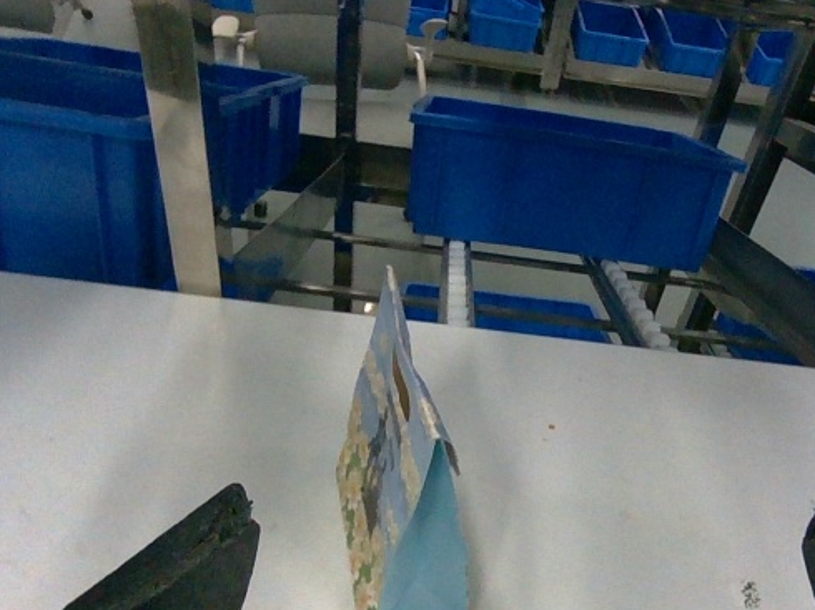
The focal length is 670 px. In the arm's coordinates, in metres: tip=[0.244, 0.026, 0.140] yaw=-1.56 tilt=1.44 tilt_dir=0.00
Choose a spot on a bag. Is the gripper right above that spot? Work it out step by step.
Bag: at (398, 467)
Where the gripper would land: below the image
Gap right in the image ~ -0.028 m
Gap up in the image ~ 0.145 m
Image right, in the arm's axes = (cos(yaw), sin(yaw)) = (cos(-1.56), sin(-1.56)) = (0.011, -1.000)
Image up, in the arm's axes = (-sin(yaw), cos(yaw)) = (1.000, 0.011)
Move = gap right * image right + gap up * image up = -0.028 * (0.011, -1.000) + 0.145 * (1.000, 0.011) = (0.145, 0.030) m
Goal = tip + move = (0.244, 0.026) + (0.145, 0.030) = (0.389, 0.056) m
Distance to move = sqrt(0.145**2 + 0.030**2) = 0.148 m
Lined up (within 0.02 m)? 0.148 >= 0.02, so no
